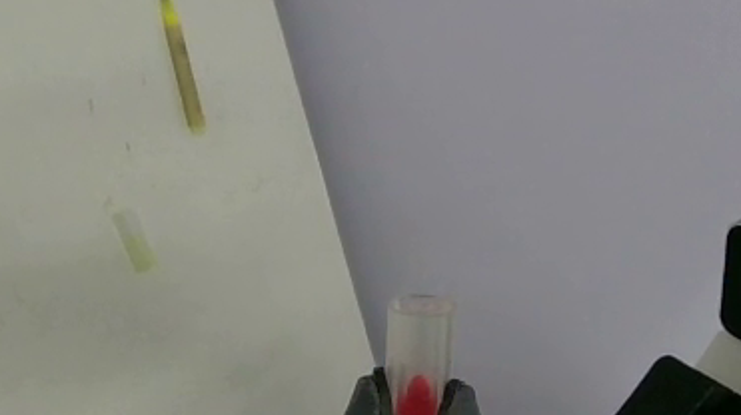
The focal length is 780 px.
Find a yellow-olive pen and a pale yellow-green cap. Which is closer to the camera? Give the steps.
Yellow-olive pen: pixel (180, 62), depth: about 58.4 cm
Pale yellow-green cap: pixel (132, 236), depth: about 50.3 cm
Depths: 50.3 < 58.4
Closer to the camera: pale yellow-green cap
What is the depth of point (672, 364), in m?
0.230
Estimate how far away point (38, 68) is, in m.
0.456
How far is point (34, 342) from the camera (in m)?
0.417
